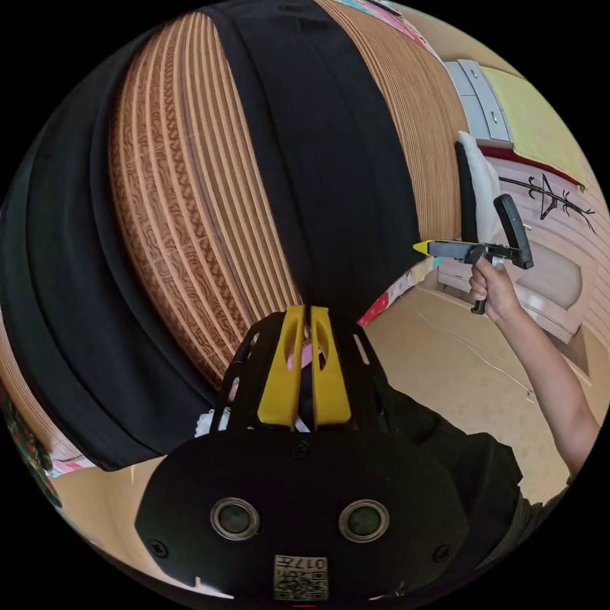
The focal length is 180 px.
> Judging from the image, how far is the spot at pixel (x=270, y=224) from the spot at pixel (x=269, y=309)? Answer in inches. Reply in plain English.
From the spot at pixel (x=270, y=224) to the spot at pixel (x=269, y=309) it is 5.2in.
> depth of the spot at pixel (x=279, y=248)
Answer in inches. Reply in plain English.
The spot at pixel (x=279, y=248) appears at a camera distance of 10.2in.
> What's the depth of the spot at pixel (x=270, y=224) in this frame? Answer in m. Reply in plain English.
Seen from the camera, the spot at pixel (x=270, y=224) lies at a depth of 0.240m.
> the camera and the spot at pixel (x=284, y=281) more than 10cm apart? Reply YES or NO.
YES
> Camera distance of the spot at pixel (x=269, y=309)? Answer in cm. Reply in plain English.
From the viewpoint of this photo, the spot at pixel (x=269, y=309) is 28.5cm away.
